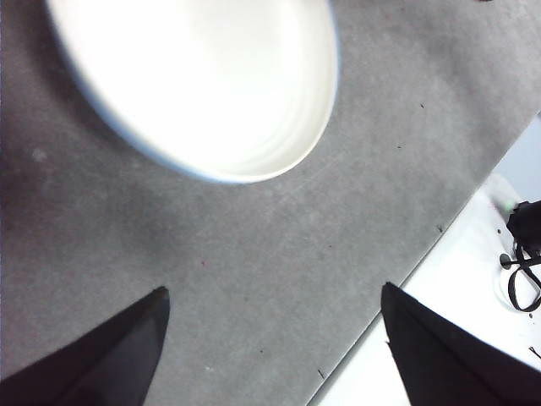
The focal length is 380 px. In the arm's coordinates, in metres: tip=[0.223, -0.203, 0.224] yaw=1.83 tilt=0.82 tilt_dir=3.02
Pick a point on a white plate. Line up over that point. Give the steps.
White plate: pixel (204, 84)
Where the gripper would land: (183, 335)
Gap right in the picture: about -0.009 m (measured in the arm's xy plane; from this camera angle, the point appears right of the landing spot)
Gap up in the picture: about 0.185 m
Picture right, in the arm's axes = (cos(yaw), sin(yaw)) = (cos(1.83), sin(1.83)) = (-0.256, 0.967)
Picture up, in the arm's axes = (-sin(yaw), cos(yaw)) = (-0.967, -0.256)
Move = gap right * picture right + gap up * picture up = -0.009 * (-0.256, 0.967) + 0.185 * (-0.967, -0.256) = (-0.177, -0.056) m
Target = tip + move = (0.223, -0.203) + (-0.177, -0.056) = (0.046, -0.259) m
Distance to move = sqrt((-0.177)^2 + (-0.056)^2) = 0.186 m
Lined up before moving (within 0.02 m)? 0.186 >= 0.02, so no
